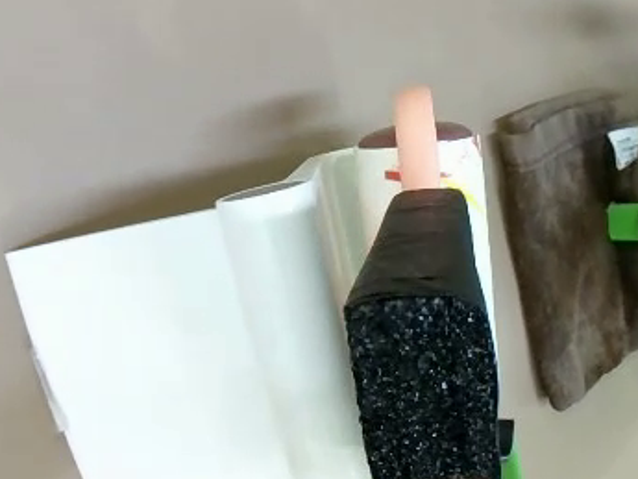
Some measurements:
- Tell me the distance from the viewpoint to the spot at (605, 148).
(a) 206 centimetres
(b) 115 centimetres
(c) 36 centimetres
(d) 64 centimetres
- (c) 36 centimetres
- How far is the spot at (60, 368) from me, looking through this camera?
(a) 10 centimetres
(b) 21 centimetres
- (b) 21 centimetres
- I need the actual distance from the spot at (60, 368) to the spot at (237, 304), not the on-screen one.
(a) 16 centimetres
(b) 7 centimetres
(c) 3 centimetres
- (b) 7 centimetres
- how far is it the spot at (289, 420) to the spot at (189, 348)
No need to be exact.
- 4 centimetres
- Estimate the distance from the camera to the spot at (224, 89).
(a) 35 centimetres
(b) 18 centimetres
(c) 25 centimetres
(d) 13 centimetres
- (c) 25 centimetres
